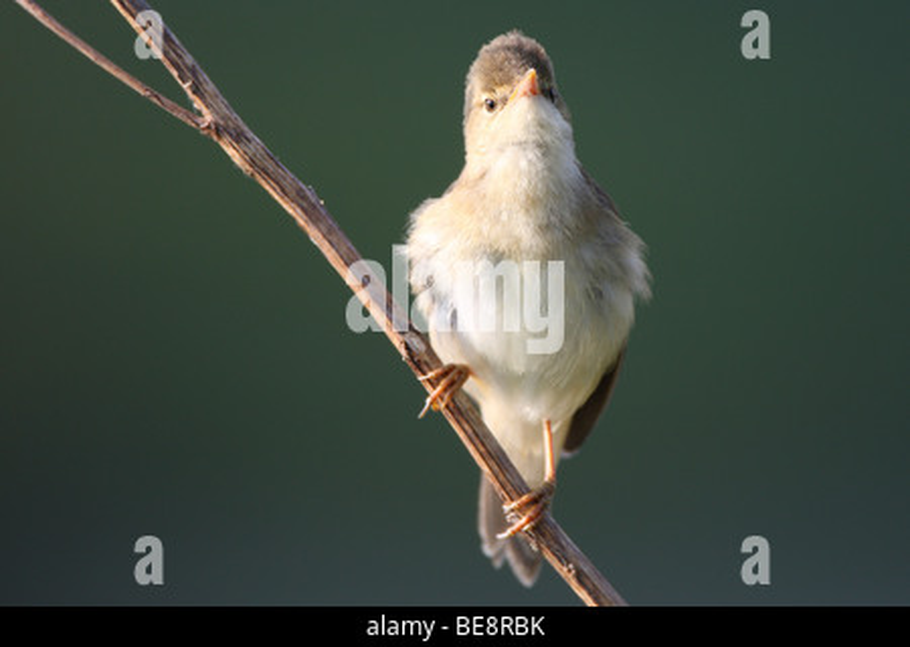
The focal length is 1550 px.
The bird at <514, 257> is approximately 4.9 cm in width.
